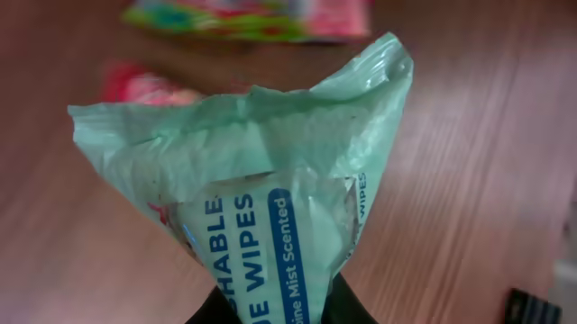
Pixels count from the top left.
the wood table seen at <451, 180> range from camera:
327 millimeters.
